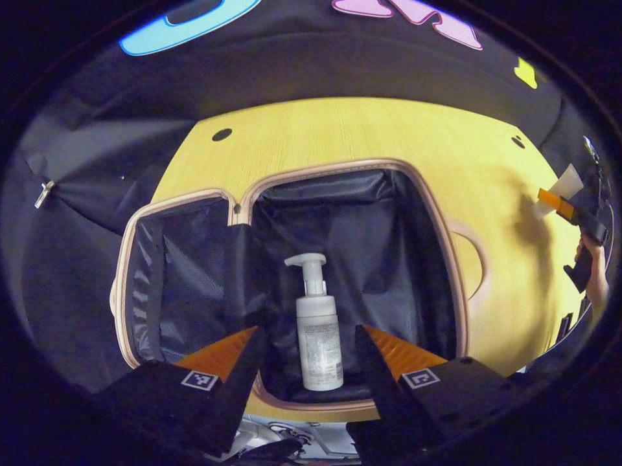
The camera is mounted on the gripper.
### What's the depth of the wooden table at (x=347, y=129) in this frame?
About 398 mm from the camera.

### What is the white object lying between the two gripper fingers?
A pump bottle

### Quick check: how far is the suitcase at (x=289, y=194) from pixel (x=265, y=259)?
approx 104 mm

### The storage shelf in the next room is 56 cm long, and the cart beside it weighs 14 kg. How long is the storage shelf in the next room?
The storage shelf in the next room is 56 cm long.

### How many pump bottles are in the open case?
One

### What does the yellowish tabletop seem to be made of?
Wood or wood laminate

